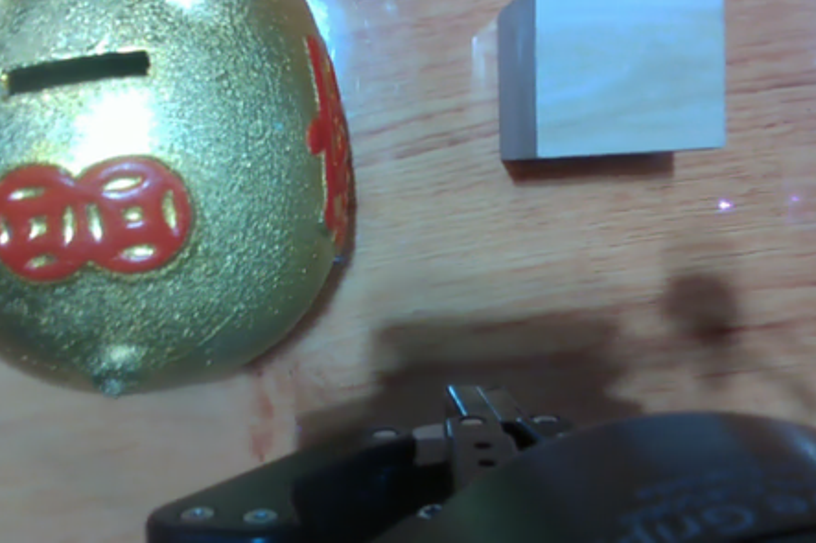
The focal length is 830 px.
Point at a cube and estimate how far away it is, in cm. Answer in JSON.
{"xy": [612, 37], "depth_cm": 26.7}
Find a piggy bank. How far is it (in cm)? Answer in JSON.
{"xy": [129, 175], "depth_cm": 20.5}
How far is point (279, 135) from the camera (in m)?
0.22
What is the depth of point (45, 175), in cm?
20.5
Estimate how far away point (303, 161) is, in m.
0.23
